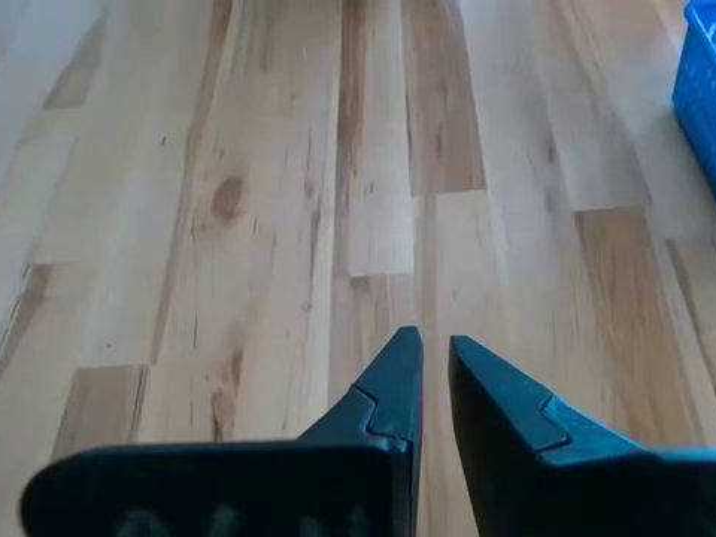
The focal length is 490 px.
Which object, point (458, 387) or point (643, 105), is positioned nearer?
point (458, 387)

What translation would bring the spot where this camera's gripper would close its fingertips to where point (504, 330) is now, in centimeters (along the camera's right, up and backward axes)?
(5.2, -1.2, -12.5)

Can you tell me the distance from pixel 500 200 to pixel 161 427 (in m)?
0.209

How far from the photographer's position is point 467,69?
31.8 centimetres

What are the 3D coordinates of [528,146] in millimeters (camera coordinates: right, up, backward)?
(102, 73, -281)

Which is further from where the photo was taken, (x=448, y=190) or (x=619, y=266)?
(x=448, y=190)

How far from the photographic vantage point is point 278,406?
234mm

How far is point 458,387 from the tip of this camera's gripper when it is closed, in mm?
17

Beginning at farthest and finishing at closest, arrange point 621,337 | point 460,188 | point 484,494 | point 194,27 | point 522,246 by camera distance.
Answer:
point 194,27 > point 460,188 > point 522,246 > point 621,337 > point 484,494

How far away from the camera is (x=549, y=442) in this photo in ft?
0.196

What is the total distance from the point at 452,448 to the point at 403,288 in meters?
0.082

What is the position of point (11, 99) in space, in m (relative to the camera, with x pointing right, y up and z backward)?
(-0.250, 0.123, -0.372)

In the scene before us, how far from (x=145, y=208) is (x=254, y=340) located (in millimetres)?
117

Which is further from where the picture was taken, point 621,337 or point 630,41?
point 630,41

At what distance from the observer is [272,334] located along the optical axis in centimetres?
25.1

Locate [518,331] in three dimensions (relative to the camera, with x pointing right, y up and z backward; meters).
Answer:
(0.079, -0.031, -0.231)

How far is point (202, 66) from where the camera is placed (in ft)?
1.178

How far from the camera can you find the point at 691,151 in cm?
26.2

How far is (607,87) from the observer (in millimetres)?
293

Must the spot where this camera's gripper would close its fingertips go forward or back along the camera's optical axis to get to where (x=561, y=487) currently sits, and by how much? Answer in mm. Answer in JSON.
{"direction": "back", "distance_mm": 56}

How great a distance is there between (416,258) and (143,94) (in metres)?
0.236

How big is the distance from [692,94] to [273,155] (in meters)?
0.244

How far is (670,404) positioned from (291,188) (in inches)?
8.95

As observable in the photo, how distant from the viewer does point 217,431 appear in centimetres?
23.3

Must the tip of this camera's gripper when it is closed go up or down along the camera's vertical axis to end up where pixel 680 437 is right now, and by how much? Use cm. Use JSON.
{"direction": "down", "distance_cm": 5.5}

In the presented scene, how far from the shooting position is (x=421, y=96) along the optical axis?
313mm

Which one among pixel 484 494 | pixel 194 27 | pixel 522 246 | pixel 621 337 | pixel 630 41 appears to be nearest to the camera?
pixel 484 494
